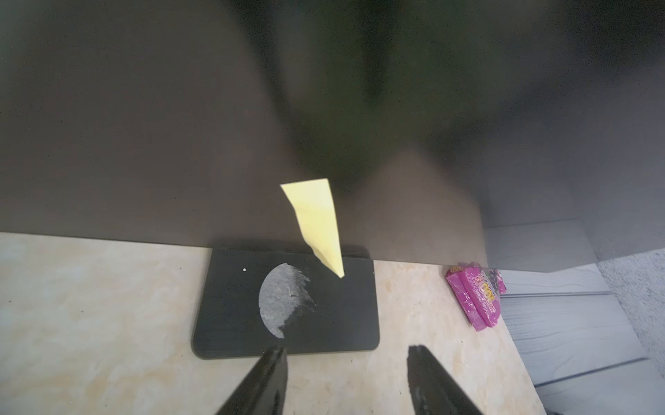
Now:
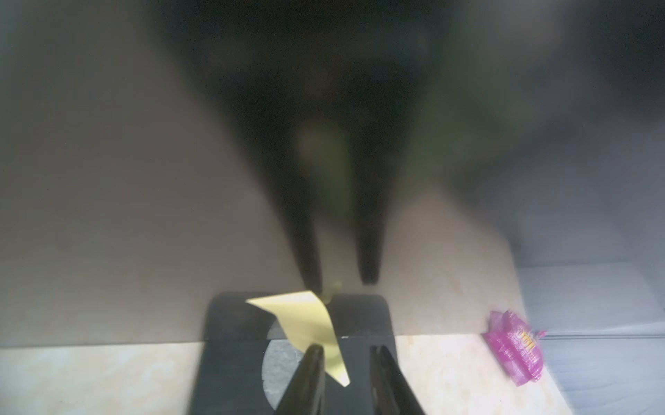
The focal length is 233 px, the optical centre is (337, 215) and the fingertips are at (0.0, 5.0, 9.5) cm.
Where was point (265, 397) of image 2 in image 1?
[261, 320]
